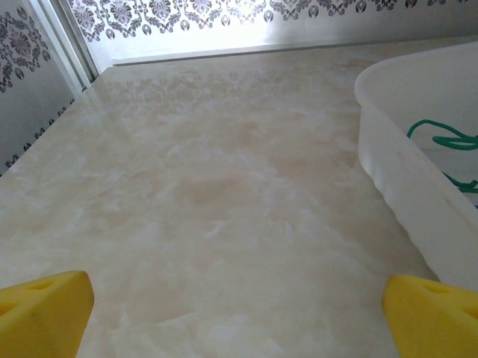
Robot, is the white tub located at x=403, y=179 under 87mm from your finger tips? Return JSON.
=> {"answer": false}
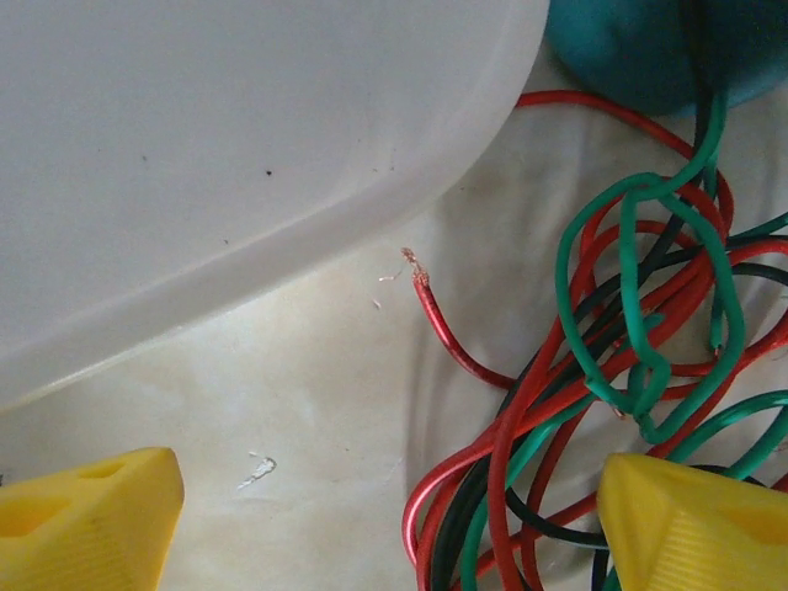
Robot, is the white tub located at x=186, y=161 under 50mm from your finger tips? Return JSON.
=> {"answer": false}
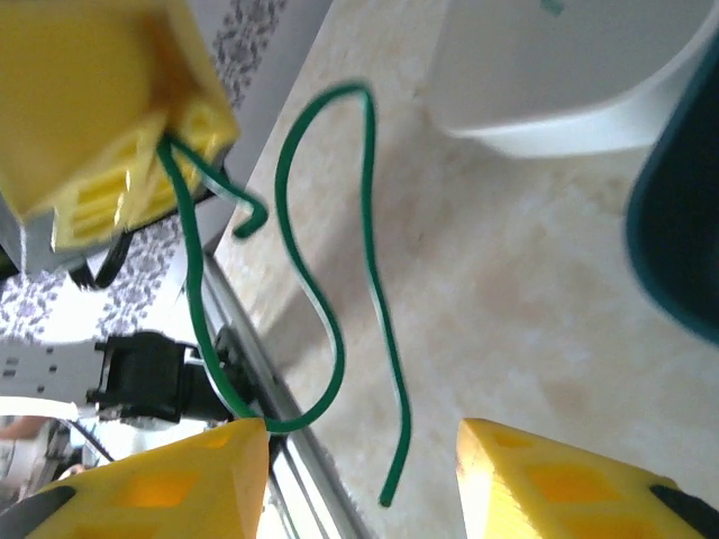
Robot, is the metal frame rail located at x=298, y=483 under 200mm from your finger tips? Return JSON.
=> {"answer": false}
